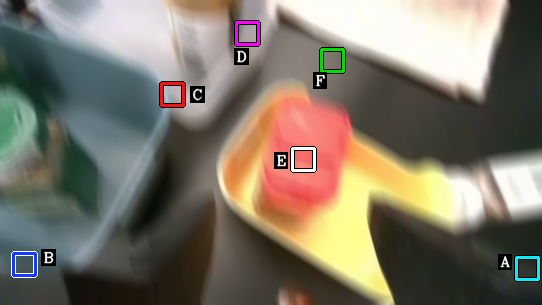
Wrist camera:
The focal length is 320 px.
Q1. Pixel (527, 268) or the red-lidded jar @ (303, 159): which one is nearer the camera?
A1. Pixel (527, 268)

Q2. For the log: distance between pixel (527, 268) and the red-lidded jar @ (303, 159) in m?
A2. 0.136 metres

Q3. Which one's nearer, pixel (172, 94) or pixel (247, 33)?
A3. Pixel (172, 94)

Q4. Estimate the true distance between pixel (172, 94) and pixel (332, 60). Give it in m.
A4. 0.178 metres

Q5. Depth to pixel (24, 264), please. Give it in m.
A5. 0.191 metres

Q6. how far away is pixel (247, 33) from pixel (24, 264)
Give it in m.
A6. 0.253 metres

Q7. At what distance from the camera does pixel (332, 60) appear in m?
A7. 0.330 metres

